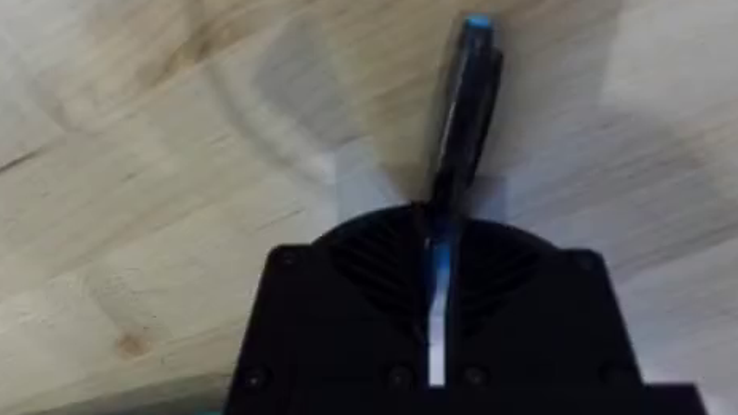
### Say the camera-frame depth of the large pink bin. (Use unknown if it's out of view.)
unknown

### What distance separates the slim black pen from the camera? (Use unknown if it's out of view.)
The slim black pen lies at roughly 0.185 meters from the camera.

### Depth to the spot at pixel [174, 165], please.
Along the camera's viewing axis, the spot at pixel [174, 165] is 0.217 meters out.

